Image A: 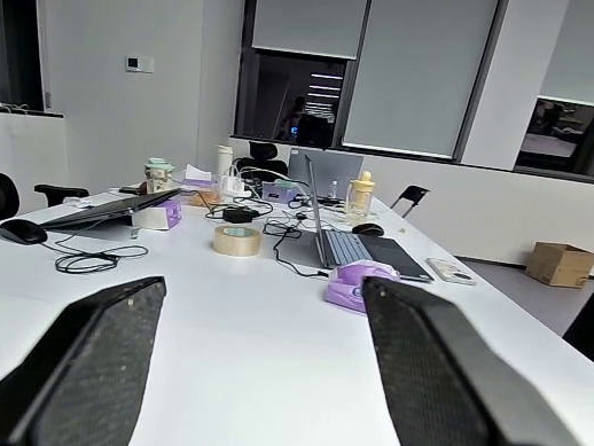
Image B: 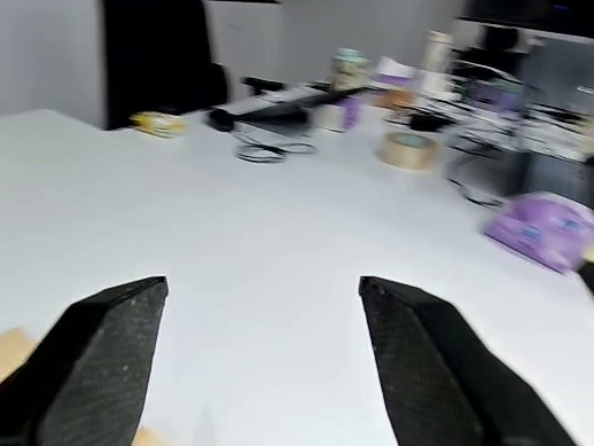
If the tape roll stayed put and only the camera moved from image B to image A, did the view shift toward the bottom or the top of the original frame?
the top

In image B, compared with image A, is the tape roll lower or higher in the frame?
higher

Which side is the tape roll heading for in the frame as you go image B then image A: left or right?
left

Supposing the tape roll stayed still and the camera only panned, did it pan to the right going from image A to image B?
no

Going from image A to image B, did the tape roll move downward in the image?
no

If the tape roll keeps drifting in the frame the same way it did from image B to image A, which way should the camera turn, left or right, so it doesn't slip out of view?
left

